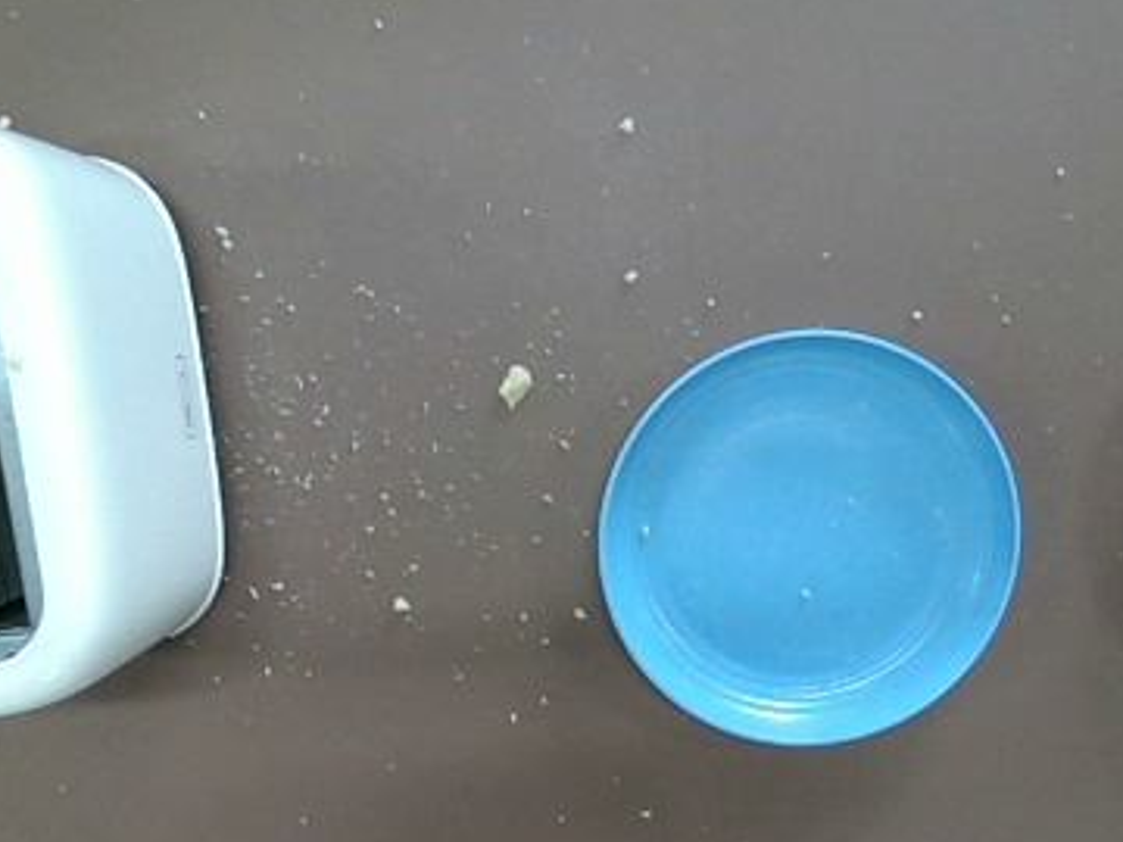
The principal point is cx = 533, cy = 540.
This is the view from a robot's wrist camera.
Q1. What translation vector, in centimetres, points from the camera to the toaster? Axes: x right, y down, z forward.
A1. (-18.4, -9.2, 42.0)

